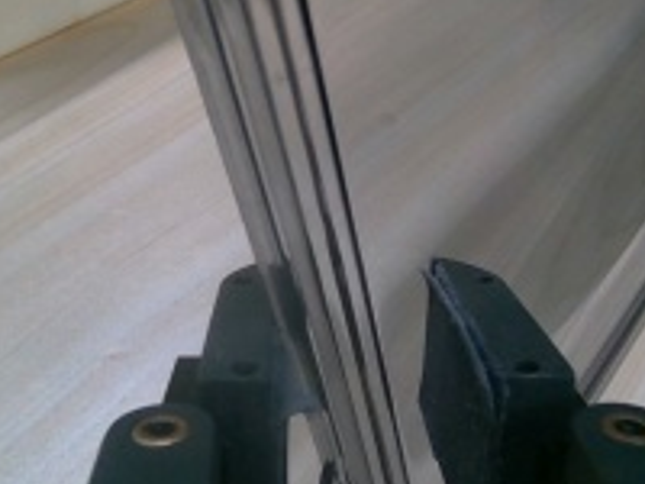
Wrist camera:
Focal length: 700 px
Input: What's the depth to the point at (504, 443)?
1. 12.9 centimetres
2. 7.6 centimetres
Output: 2
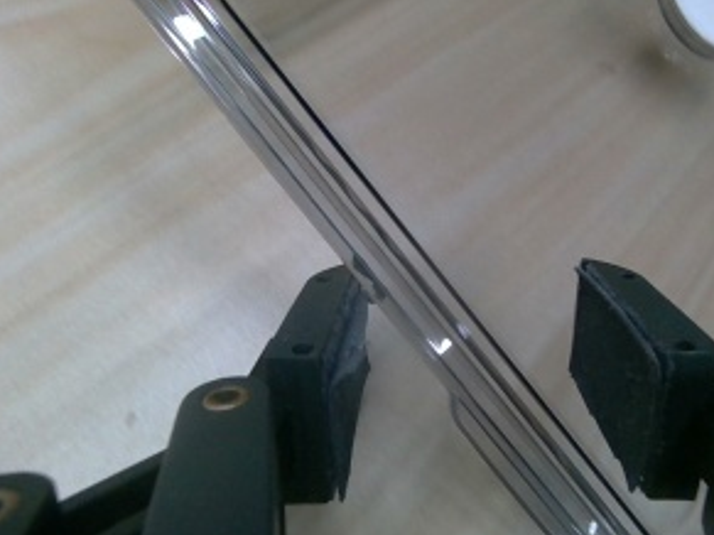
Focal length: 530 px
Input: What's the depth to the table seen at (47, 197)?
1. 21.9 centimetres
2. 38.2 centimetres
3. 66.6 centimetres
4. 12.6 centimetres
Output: 4
